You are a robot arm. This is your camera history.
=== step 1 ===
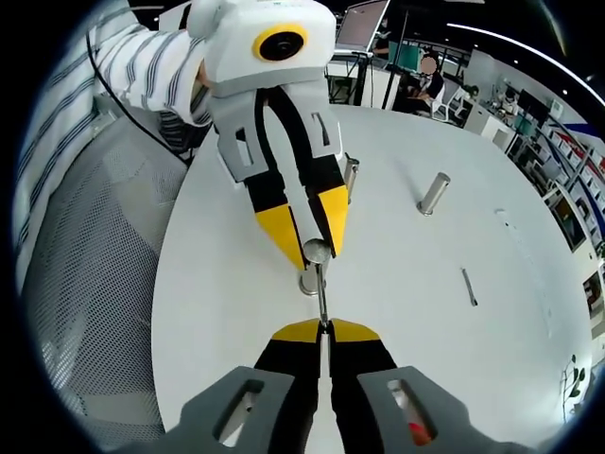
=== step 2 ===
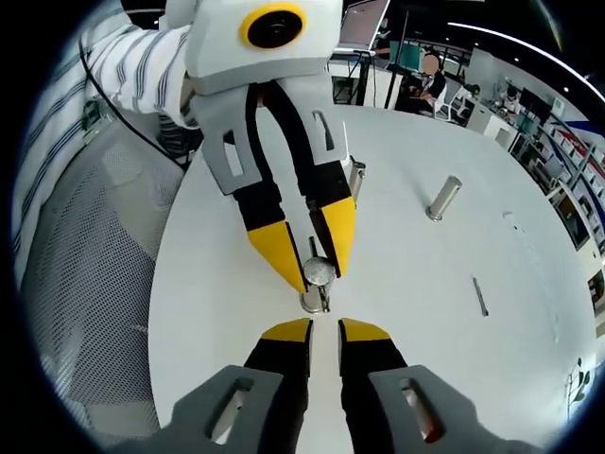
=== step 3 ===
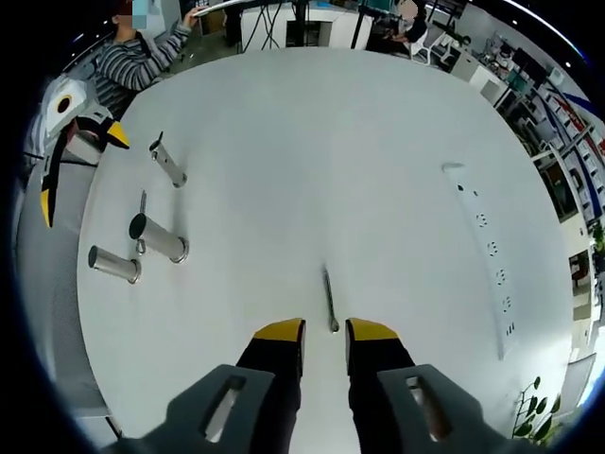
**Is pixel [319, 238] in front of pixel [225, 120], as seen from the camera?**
yes

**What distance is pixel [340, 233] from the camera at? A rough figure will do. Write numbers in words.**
eighteen centimetres

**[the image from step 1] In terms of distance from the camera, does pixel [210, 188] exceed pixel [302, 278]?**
yes

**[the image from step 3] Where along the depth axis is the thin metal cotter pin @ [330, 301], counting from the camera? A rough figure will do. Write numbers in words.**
fifteen centimetres

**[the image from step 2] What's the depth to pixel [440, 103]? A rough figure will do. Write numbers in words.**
one hundred sixty-four centimetres

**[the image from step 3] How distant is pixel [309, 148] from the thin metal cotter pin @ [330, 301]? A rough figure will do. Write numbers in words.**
sixteen centimetres

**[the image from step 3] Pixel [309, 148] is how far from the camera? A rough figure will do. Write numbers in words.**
twenty-one centimetres

